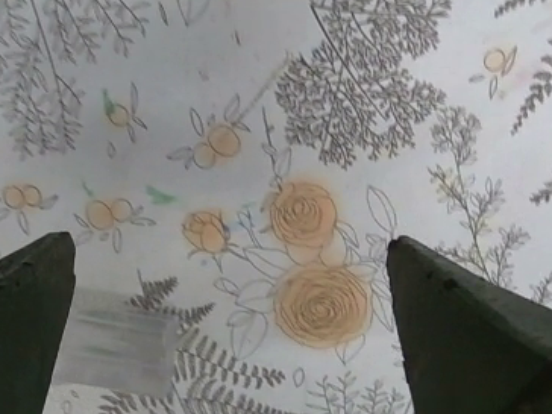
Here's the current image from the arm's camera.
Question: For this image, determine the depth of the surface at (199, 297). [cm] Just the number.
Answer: 25.0

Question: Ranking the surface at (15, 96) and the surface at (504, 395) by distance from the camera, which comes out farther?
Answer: surface at (15, 96)

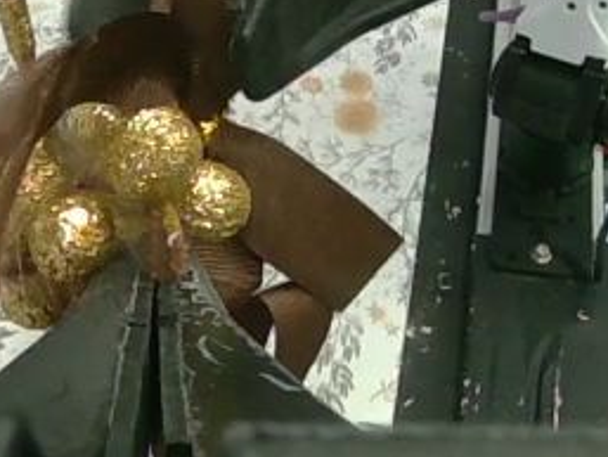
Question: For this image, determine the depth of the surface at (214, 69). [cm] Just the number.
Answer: 14.9

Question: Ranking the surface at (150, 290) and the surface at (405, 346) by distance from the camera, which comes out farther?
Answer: surface at (405, 346)

